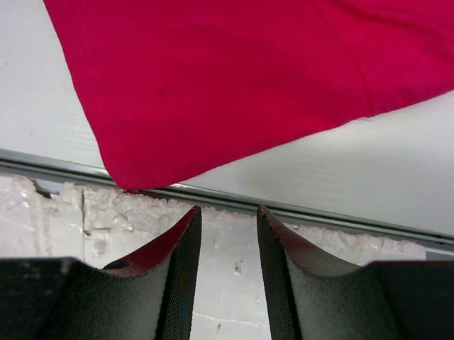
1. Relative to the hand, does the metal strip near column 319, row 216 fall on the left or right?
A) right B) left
A) right
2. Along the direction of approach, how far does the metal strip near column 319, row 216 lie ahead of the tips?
17 mm
